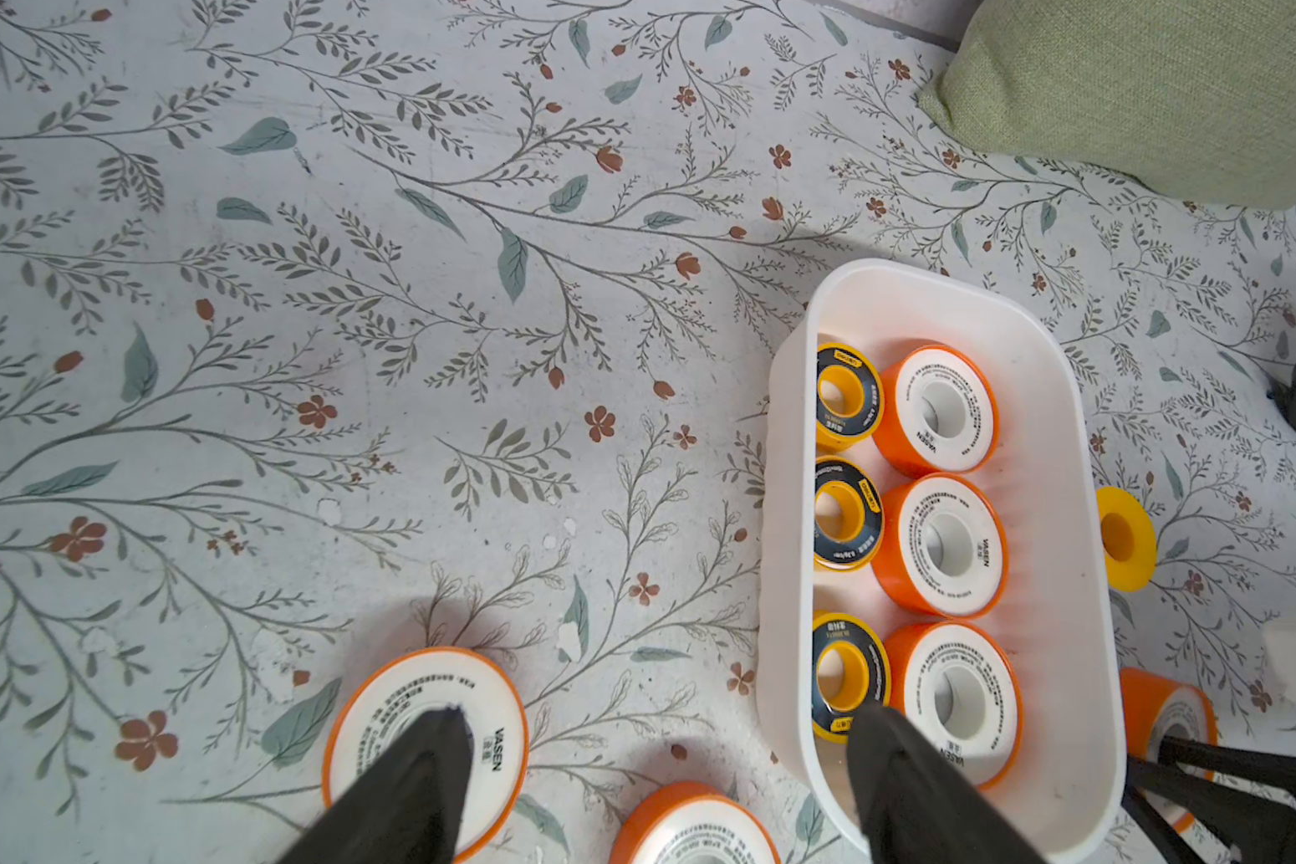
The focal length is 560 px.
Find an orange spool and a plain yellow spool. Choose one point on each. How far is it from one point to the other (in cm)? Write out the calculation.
Orange spool: pixel (943, 544), depth ≈ 31.2 cm
Plain yellow spool: pixel (1127, 524), depth ≈ 33.7 cm
Offset in the image plane ≈ 12.3 cm
Depth offset = 33.7 − 31.2 = 2.5 cm
Total distance = √(offset in the image plane² + depth offset²) = √(12.3² + 2.5²) = 12.6 cm
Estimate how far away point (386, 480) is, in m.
0.250
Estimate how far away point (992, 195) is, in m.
0.412
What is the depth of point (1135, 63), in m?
0.341
